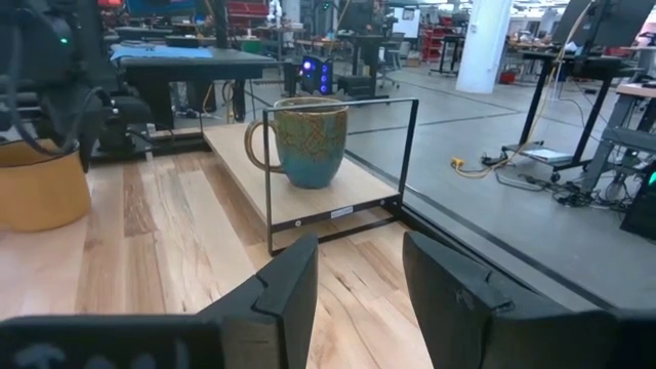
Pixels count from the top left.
Which of the black frame bar seen at <391, 203> or the speckled olive-and-teal glazed mug seen at <309, 129> sits with a smaller gap to the image's lower border? Format: JSON
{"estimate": "the black frame bar"}

From the camera's view, which way would the black frame bar seen at <391, 203> have to be slid to move it away from the gripper, left or right? Format: JSON
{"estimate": "right"}

Sweeping your gaze down the frame from its upper edge, which would you notice first, the black frame bar seen at <391, 203> or the speckled olive-and-teal glazed mug seen at <309, 129>? Format: JSON
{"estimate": "the speckled olive-and-teal glazed mug"}

